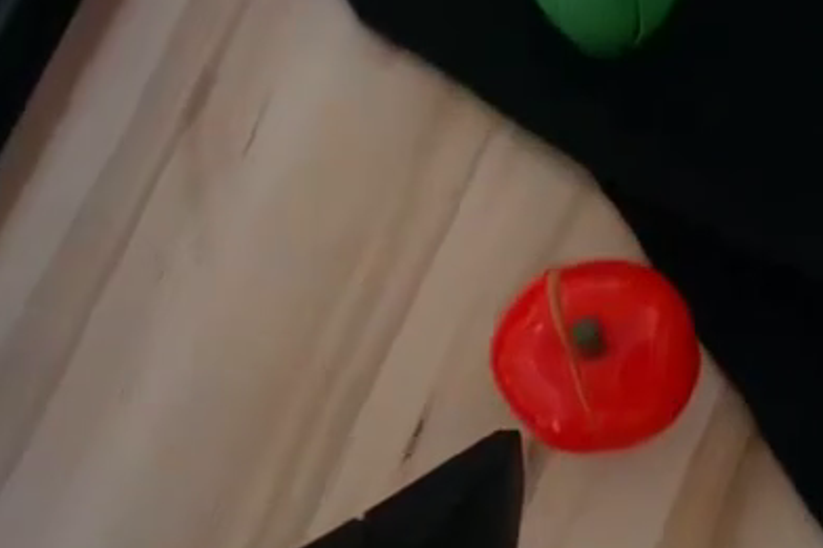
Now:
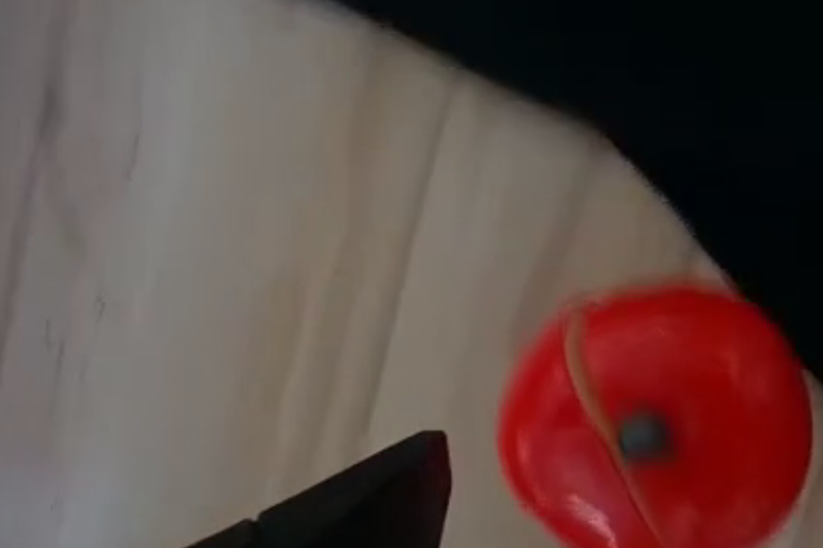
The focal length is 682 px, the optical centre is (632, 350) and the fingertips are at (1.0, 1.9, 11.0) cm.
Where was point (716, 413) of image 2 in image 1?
[637, 338]
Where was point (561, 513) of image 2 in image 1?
[525, 397]
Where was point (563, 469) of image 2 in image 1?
[532, 365]
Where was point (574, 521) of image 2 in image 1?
[532, 404]
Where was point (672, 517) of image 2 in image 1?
[599, 402]
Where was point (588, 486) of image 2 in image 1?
[547, 378]
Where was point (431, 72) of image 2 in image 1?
[481, 118]
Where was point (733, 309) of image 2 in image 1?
[659, 282]
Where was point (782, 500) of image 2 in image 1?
[671, 407]
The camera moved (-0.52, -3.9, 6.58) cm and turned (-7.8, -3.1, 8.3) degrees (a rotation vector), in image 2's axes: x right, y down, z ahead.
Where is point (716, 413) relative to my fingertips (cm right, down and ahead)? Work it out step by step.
In image 1: (637, 338)
Lens distortion: small
Corrected for the turn = (637, 338) rotated by (7.8, 3.1, -8.3) degrees = (666, 241)
Parallax in y = 241 - 413 = -172 px
Pixels from centre = 241 - 350 = -109 px
Depth = (focal length * move down - pixels from centre * move ahead) / parallax = (682 * (-3.9) - (-109) * 6.58) / (-172) = (-2659.8 - (-717.22)) / (-172) = -1942.58 / (-172) = 11.3 cm
Right of the camera = (x - centre x) * depth / focal length = (716 - 632) * 11.3 / 682 = 1.4 cm
Down from the camera = (y - centre y) * depth / focal length = (413 - 350) * 11.3 / 682 = 1.0 cm
From the fingertips = (right, down, depth) - fingertips = (1.4, 1.0, 11.3) - (1.0, 1.9, 11.0) = (0.4, -0.9, 0.3) cm
Between the fingers? maybe
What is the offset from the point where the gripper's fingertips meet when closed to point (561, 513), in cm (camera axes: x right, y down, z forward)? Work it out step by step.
In image 1: (525, 397)
Lens distortion: small
Corrected for the turn = (525, 397) rotated by (7.8, 3.1, -8.3) degrees = (564, 316)
Parallax in y = 316 - 513 = -197 px
Pixels from centre = 316 - 350 = -34 px
Depth = (focal length * move down - pixels from centre * move ahead) / parallax = (682 * (-3.9) - (-34) * 6.58) / (-197) = (-2659.8 - (-223.72)) / (-197) = -2436.08 / (-197) = 12.4 cm
Right of the camera = (x - centre x) * depth / focal length = (561 - 632) * 12.4 / 682 = -1.3 cm
Down from the camera = (y - centre y) * depth / focal length = (513 - 350) * 12.4 / 682 = 3.0 cm
From the fingertips = (right, down, depth) - fingertips = (-1.3, 3.0, 12.4) - (1.0, 1.9, 11.0) = (-2.3, 1.1, 1.4) cm
Between the fingers? maybe
